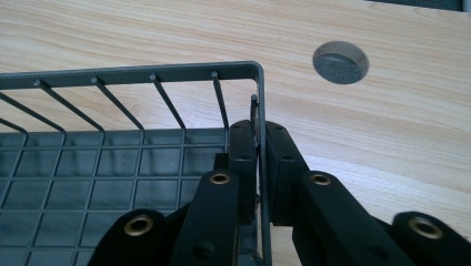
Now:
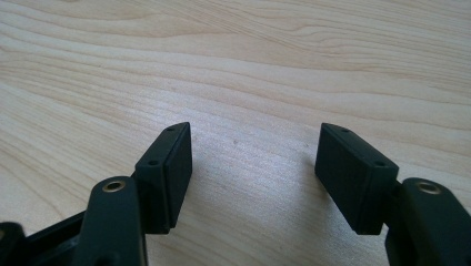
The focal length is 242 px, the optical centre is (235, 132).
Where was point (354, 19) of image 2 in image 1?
out of view
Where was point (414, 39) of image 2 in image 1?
out of view
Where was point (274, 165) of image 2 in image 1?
out of view
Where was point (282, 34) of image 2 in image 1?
out of view
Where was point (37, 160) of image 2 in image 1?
out of view
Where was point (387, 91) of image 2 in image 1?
out of view
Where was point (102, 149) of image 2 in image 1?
out of view
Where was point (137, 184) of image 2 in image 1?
on the gripper
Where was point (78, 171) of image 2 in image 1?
out of view
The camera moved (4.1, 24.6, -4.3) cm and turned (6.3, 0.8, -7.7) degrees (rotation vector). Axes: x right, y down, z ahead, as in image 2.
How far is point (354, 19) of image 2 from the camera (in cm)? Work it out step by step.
Same point in image 1: out of view, so can't triangulate
Depth ~ 15.9 cm
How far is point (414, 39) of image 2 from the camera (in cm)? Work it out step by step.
Same point in image 1: out of view, so can't triangulate
Depth ~ 14.9 cm
